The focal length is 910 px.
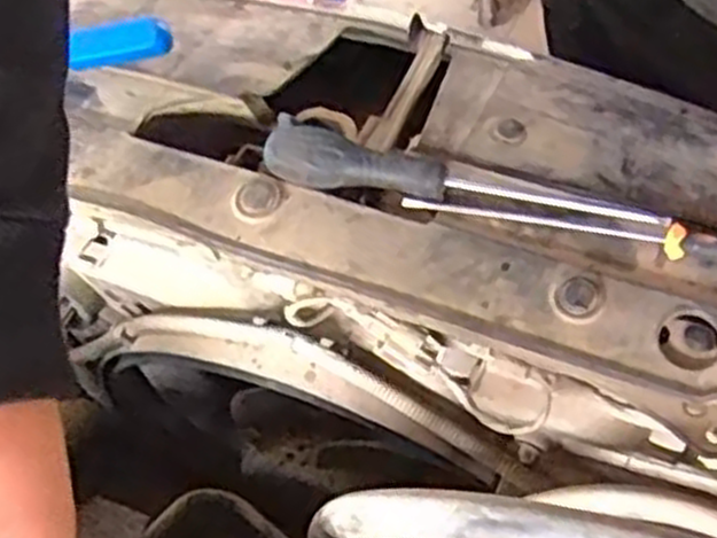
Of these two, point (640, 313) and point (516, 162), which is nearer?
point (640, 313)

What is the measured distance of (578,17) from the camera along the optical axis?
0.714m

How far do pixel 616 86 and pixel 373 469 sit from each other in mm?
332

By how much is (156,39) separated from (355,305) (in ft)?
0.693

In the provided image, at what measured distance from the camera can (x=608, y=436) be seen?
0.542 meters

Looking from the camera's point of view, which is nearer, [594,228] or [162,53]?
[594,228]

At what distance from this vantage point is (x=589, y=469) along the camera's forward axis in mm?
562

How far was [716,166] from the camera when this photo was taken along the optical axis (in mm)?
497

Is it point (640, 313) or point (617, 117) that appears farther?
point (617, 117)

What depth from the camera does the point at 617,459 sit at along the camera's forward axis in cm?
55.5

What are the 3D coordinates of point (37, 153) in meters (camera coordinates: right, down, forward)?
(-0.096, -0.035, 0.284)

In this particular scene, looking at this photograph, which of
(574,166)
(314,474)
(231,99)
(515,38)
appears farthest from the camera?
(515,38)

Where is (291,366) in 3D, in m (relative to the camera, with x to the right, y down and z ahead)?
(-0.041, 0.061, 0.576)

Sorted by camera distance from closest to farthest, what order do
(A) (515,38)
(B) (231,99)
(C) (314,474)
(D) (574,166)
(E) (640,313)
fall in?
(E) (640,313), (D) (574,166), (B) (231,99), (C) (314,474), (A) (515,38)

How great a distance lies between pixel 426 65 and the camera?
0.567 metres

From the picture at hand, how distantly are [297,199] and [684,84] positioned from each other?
0.335 meters

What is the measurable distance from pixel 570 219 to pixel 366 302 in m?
0.121

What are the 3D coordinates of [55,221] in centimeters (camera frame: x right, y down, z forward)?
(-9.3, -1.5, 29.1)

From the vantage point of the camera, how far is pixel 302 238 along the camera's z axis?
20.03 inches

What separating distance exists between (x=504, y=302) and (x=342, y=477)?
27.5 cm

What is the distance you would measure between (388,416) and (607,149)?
21.7cm

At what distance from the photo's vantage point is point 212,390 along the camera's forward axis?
696mm

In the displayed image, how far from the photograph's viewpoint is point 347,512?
471 millimetres
